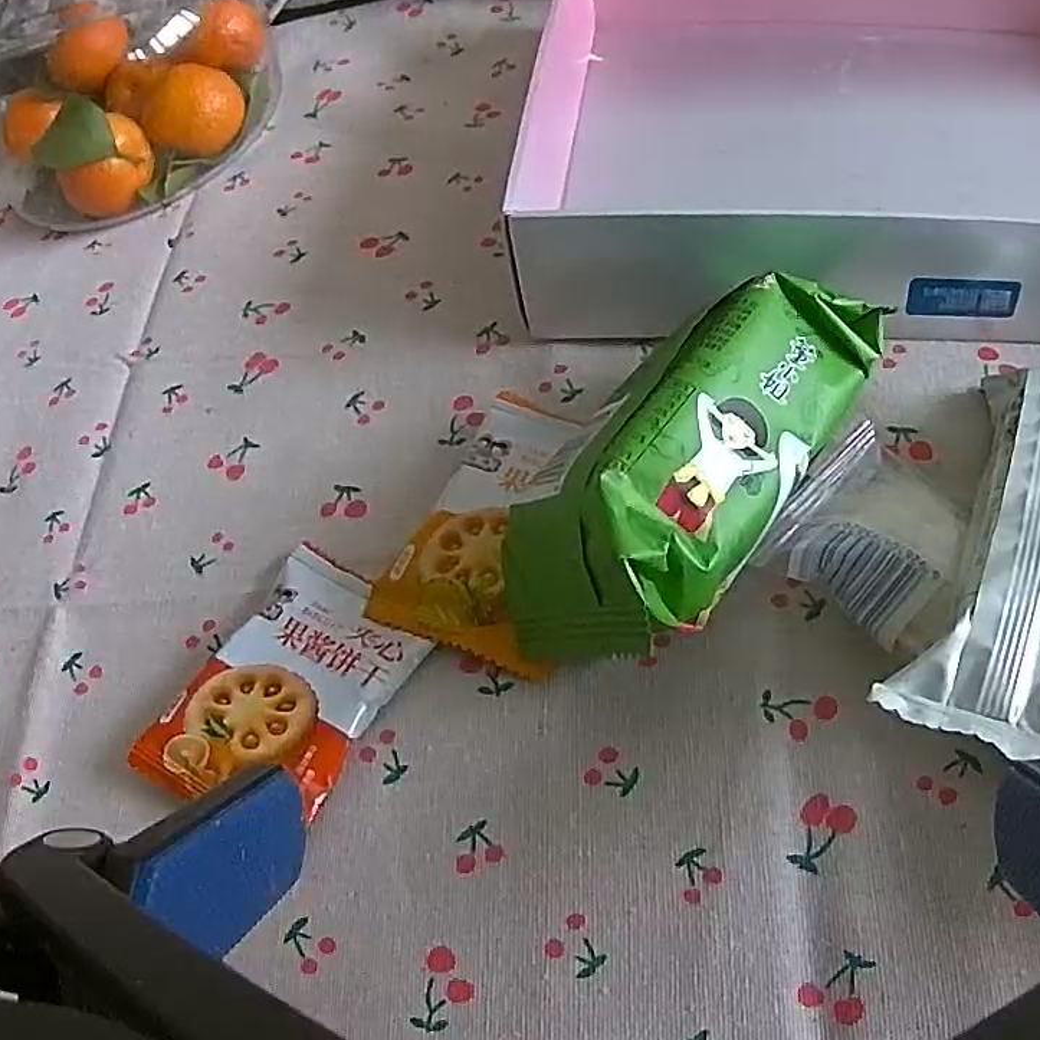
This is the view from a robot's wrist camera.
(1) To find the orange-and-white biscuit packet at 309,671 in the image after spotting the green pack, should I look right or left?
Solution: left
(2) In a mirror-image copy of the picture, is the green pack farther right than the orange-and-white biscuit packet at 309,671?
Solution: no
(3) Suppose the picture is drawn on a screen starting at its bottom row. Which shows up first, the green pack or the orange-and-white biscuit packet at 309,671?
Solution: the orange-and-white biscuit packet
